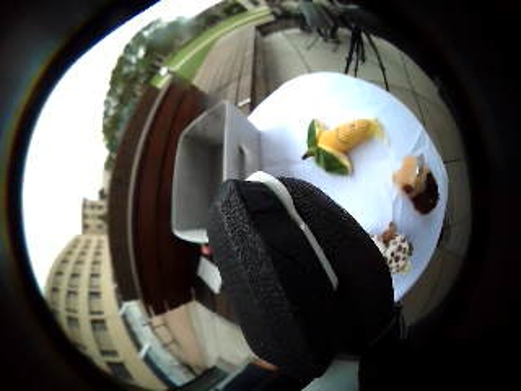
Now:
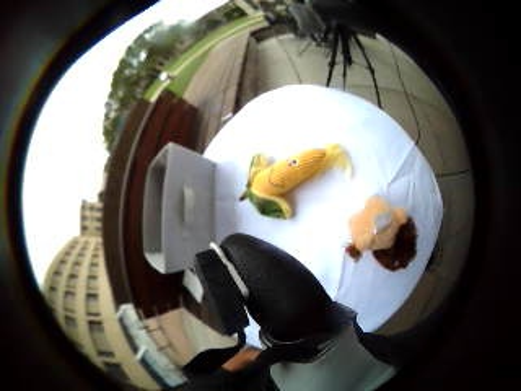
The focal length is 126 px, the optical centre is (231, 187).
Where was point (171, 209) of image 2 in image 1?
[232, 167]
